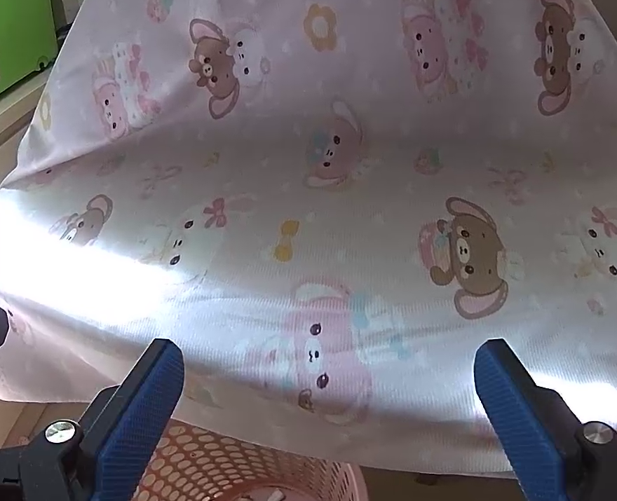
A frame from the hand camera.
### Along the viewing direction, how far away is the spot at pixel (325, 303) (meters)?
0.222 m.

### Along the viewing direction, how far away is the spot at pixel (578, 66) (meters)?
0.258 m.

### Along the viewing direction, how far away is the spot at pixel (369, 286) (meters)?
0.229 m.

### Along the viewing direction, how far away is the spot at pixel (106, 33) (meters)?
0.304 m.

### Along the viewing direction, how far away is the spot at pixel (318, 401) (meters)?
0.186 m.

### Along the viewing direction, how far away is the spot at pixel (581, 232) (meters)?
0.241 m.

